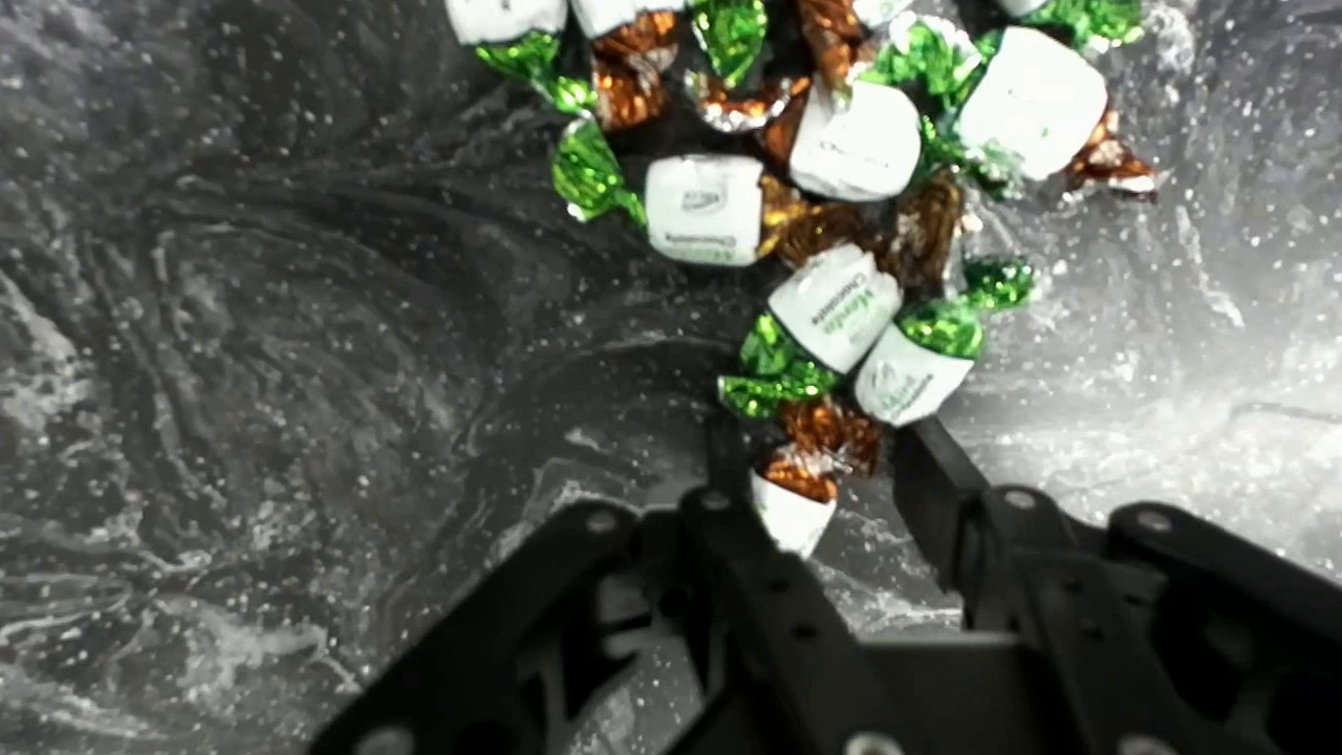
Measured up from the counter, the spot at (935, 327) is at 1.7 cm.
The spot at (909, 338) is 1.7 cm above the counter.
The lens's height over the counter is 15.4 cm.
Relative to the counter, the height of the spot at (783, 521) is 1.7 cm.
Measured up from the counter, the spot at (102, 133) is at 0.0 cm.
